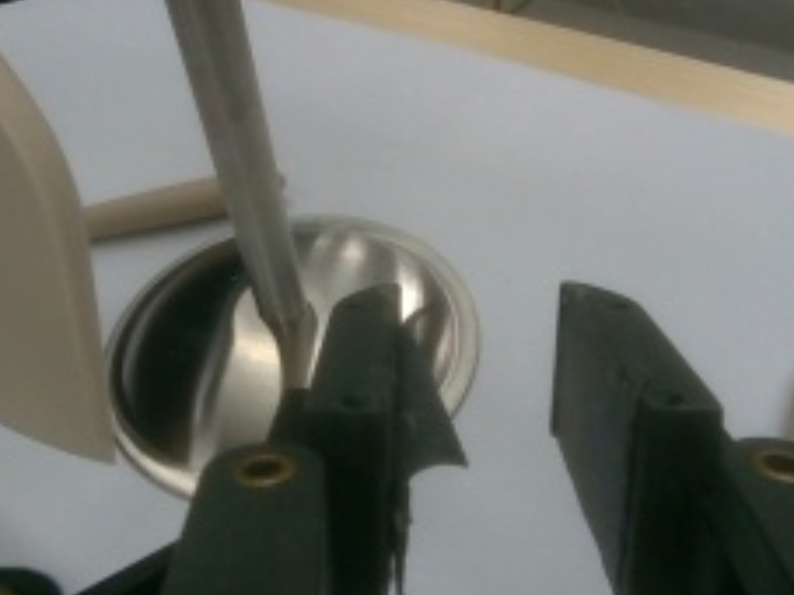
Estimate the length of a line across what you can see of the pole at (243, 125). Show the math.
True size ≈ 1.7 cm
Endpoints: (207, 134), (265, 120)
Apparent size = √((265 − 207)² + (134 − 120)²) = 60 px
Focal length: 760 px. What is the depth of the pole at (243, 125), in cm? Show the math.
Depth = focal length × true size ÷ apparent size = 760 × 1.7 ÷ 60 = 21.5 cm
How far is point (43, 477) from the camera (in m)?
0.268
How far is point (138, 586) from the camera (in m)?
0.065
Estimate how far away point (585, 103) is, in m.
0.411
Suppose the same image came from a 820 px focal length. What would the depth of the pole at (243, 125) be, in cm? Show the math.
Depth = focal length × true size ÷ apparent size = 820 × 1.7 ÷ 60 = 23.2 cm
